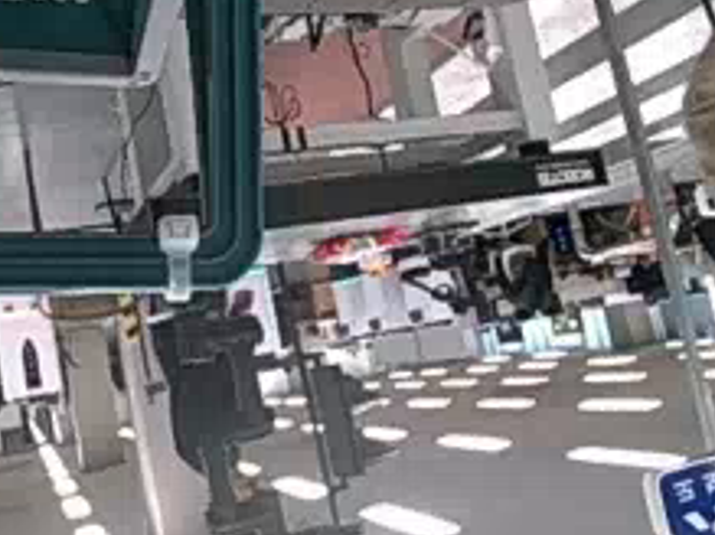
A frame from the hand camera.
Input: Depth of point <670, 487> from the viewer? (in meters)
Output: 1.925 m
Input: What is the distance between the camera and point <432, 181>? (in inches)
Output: 68.1 in
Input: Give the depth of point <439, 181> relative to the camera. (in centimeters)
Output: 173.6 cm
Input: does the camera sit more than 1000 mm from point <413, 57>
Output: Yes
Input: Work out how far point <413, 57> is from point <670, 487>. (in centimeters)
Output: 142.5 cm
